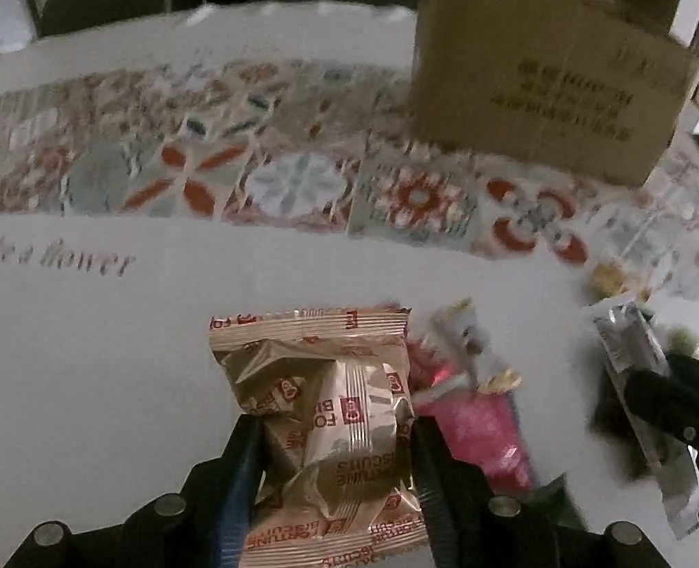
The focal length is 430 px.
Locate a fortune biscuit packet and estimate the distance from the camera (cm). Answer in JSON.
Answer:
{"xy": [325, 438], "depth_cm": 9.4}

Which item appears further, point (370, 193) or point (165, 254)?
point (370, 193)

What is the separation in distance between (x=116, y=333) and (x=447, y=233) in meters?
0.217

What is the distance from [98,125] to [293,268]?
0.997ft

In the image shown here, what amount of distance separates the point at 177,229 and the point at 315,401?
8.46 inches

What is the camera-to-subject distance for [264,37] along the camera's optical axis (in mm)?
511

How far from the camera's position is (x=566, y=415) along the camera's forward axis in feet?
0.652

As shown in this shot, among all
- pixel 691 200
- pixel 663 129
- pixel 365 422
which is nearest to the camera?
pixel 365 422

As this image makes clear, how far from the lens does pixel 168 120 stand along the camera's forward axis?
365 mm

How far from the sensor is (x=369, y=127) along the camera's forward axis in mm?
355

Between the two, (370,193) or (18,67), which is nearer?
(370,193)

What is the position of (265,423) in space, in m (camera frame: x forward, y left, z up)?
(0.102, 0.021, -0.035)

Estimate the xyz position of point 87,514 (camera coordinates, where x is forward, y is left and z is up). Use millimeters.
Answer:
(155, 129, -110)

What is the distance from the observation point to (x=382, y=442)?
9.9cm

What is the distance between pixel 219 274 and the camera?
24.9cm

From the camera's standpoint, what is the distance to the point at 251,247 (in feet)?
0.862

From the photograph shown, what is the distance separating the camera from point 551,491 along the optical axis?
0.165m

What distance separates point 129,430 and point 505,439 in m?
0.183
